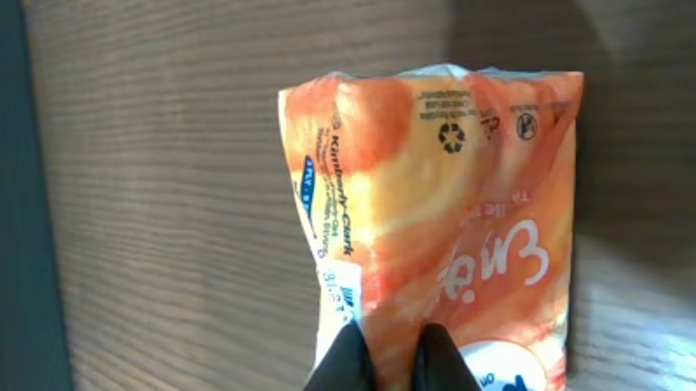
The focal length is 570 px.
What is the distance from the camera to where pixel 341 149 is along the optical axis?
8.0cm

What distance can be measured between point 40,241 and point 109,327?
0.175ft

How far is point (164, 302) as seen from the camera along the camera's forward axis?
22.5 cm

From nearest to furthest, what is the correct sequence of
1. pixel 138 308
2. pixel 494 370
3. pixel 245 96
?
pixel 494 370 < pixel 245 96 < pixel 138 308

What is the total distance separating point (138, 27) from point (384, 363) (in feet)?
0.55

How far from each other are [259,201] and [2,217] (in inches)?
5.72

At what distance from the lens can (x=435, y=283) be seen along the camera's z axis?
0.08m

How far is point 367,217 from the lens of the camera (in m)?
0.08

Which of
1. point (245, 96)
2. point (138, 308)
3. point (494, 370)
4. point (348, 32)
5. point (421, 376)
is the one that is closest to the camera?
point (421, 376)

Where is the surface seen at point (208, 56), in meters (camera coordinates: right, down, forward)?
(-0.044, -0.044, 0.180)

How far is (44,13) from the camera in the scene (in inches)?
9.64

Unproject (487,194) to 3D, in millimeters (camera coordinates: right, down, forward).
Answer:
(22, 0, 90)

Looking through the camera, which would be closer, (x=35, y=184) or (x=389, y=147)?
(x=389, y=147)

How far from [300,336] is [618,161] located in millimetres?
109

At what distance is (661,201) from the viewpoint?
0.10 m

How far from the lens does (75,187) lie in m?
0.25

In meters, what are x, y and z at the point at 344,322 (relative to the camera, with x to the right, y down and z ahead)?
(0.000, 0.019, 0.089)

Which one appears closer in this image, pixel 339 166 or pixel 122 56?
pixel 339 166

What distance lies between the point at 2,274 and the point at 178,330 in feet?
0.31

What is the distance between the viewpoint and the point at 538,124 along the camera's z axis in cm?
9.4

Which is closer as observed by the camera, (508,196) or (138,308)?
(508,196)

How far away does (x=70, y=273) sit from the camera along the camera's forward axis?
0.27 metres

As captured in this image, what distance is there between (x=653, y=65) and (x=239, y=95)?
11.6 cm
